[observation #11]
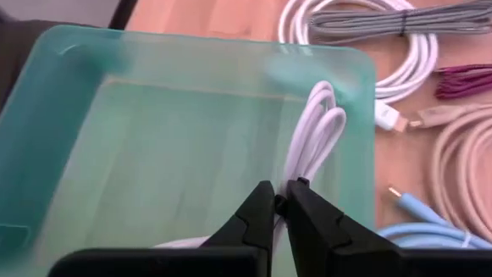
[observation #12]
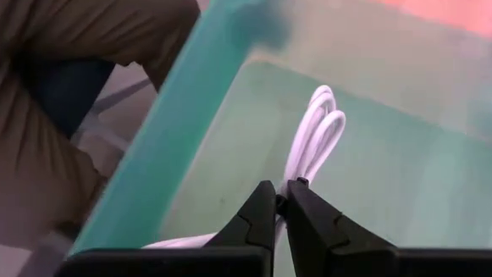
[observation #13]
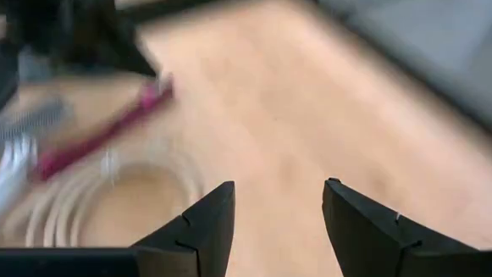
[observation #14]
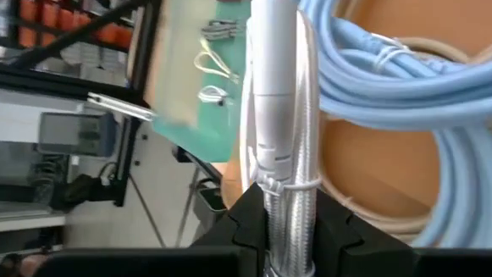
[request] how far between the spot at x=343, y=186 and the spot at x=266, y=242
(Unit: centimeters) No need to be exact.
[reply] approx. 15cm
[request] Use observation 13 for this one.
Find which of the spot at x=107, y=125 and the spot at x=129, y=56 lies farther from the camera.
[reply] the spot at x=107, y=125
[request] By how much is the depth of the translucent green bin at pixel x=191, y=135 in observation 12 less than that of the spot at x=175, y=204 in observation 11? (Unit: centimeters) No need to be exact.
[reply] 7cm
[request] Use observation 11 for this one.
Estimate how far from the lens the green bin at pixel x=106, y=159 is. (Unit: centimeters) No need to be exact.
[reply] approx. 24cm
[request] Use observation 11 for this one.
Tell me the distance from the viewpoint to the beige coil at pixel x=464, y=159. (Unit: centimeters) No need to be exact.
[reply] approx. 21cm
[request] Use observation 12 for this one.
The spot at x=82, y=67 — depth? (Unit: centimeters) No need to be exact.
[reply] approx. 52cm
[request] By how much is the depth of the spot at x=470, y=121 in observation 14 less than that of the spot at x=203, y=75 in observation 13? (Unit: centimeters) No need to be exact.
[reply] 27cm
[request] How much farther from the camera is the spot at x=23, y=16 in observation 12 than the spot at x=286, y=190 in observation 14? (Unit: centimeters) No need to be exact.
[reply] 35cm
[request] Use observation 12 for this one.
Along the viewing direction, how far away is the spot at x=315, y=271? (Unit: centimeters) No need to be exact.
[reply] approx. 6cm
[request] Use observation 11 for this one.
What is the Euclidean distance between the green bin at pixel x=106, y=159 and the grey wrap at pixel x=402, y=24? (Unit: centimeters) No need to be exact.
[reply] approx. 30cm
